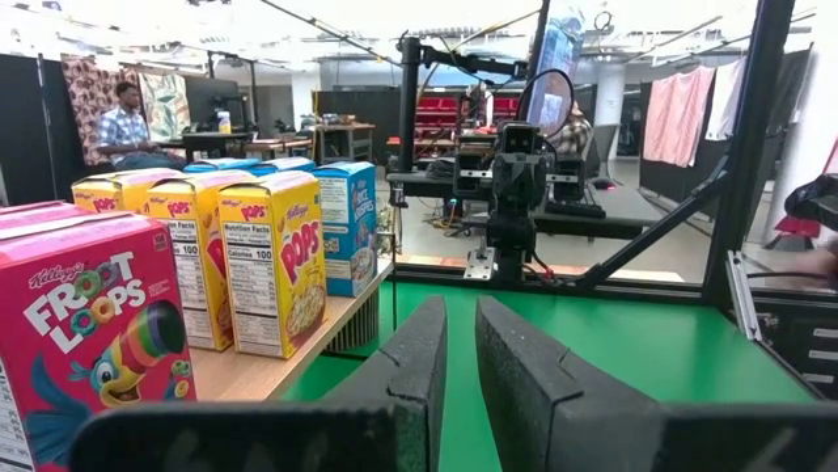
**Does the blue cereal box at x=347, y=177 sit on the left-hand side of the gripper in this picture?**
Yes

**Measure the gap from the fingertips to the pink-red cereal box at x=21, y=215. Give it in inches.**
Approx. 8.6 in

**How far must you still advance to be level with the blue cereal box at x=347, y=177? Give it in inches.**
Approx. 10.4 in

